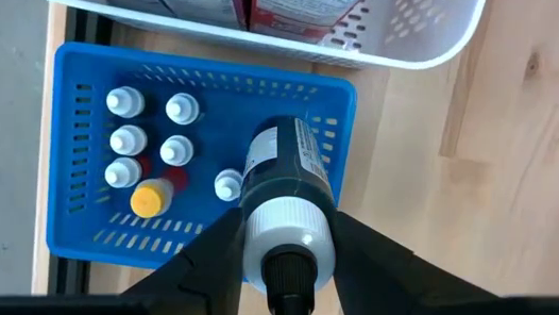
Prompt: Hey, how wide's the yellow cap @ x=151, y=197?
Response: 1.6 cm

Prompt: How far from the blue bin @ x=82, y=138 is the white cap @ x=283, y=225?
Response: 14.9 cm

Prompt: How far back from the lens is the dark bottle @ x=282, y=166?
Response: 11.9 cm

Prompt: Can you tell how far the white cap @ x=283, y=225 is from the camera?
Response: 9.5 cm

